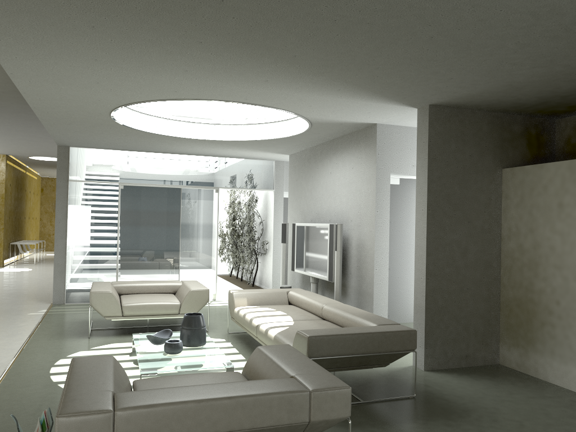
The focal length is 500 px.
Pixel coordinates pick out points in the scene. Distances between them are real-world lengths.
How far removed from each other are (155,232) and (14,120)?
11.5ft

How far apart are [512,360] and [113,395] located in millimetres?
4196

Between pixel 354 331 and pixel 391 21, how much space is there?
7.85ft

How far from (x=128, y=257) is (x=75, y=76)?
4964 millimetres

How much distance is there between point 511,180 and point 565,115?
39.2 inches

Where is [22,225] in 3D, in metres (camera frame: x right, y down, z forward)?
(-9.42, 0.35, 17.71)

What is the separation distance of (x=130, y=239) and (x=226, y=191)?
5.22 m

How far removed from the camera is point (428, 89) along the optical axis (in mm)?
4533

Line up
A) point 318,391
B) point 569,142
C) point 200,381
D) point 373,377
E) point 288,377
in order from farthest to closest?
1. point 569,142
2. point 373,377
3. point 200,381
4. point 288,377
5. point 318,391

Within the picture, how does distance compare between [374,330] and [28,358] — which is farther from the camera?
[28,358]

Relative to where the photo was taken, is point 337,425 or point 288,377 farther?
point 337,425

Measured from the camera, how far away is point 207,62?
391 centimetres

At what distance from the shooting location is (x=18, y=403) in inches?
154

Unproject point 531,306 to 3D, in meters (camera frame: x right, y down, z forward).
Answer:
(2.42, 0.90, 4.97)

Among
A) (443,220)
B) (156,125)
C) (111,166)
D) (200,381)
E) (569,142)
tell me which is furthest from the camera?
(111,166)

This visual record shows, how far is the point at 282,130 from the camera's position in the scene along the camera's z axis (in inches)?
282

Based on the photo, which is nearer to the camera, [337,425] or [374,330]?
[337,425]

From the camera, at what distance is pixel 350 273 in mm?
6612

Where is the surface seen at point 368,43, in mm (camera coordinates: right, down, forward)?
(552, -1183, 3411)

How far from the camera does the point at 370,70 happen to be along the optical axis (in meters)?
4.00

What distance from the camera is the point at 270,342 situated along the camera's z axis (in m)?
4.74

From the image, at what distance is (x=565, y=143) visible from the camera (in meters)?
5.52

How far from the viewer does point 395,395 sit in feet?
14.1
